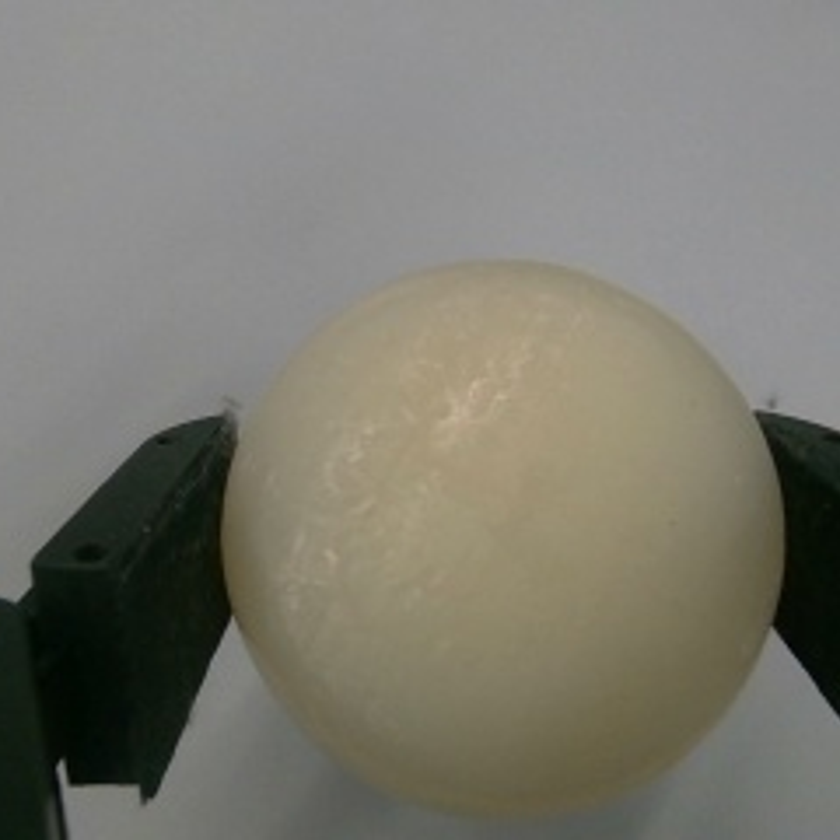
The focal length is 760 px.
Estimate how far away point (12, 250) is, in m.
0.19
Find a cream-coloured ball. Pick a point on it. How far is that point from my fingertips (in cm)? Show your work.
Where the fingertips would meet: pixel (478, 470), depth ≈ 11.4 cm
Cream-coloured ball: pixel (502, 523), depth ≈ 7.5 cm
Forward = object depth - fingertip depth = 7.5 - 11.4 = -3.9 cm
Right of the fingertips ≈ -0.1 cm
Down from the fingertips ≈ 0.3 cm
Straight-line distance = √(forward² + right² + down²) = √((-3.9)² + (-0.1)² + 0.3²) = 3.9 cm
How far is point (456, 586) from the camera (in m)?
0.07
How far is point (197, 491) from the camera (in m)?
0.08
